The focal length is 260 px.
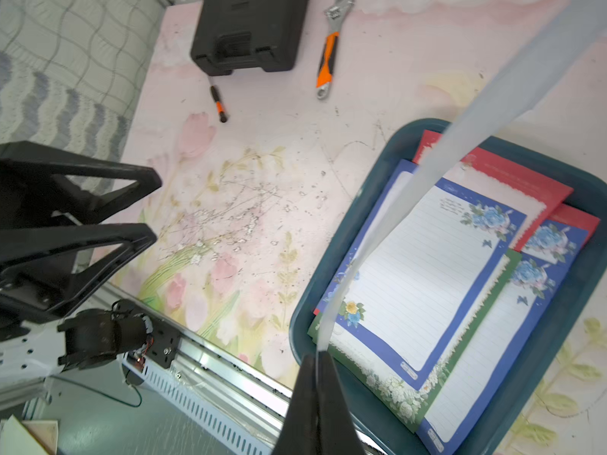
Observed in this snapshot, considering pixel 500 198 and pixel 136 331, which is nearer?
pixel 500 198

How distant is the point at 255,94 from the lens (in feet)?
1.75

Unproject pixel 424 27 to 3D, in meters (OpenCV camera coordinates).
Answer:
(0.199, -0.307, 0.406)

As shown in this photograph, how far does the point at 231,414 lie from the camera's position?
448 millimetres

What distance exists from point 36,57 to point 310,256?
2.280ft

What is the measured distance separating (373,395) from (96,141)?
82.2cm

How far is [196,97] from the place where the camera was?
60.5 centimetres

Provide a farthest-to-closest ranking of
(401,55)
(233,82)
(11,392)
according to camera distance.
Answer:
(11,392) → (233,82) → (401,55)

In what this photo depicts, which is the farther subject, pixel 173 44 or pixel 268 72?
pixel 173 44

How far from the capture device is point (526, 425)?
0.963 feet

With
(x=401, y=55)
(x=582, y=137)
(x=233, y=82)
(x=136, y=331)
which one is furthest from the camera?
(x=233, y=82)

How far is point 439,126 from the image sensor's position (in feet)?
1.03

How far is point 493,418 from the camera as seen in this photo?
0.27m

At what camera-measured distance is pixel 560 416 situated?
283mm

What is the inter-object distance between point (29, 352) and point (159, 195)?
0.33m

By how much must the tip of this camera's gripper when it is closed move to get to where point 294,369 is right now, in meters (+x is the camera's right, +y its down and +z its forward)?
(-0.019, 0.166, 0.322)

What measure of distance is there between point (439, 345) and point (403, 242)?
133 millimetres

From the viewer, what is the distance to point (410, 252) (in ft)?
1.18

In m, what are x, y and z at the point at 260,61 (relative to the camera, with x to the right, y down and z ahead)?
(-0.082, -0.298, 0.488)

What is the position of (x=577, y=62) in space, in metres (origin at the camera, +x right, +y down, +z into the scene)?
(0.361, -0.202, 0.317)

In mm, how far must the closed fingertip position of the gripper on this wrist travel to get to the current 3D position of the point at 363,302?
297

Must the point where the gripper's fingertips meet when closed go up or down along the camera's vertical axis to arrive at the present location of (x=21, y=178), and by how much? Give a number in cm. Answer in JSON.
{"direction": "up", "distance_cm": 7.8}

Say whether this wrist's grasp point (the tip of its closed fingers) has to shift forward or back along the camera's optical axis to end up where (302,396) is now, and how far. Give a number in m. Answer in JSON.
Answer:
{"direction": "back", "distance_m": 0.023}

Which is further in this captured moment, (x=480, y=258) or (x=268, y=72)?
(x=268, y=72)

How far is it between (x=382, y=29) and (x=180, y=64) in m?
0.50

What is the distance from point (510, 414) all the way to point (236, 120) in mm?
598

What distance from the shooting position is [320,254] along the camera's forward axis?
1.401ft
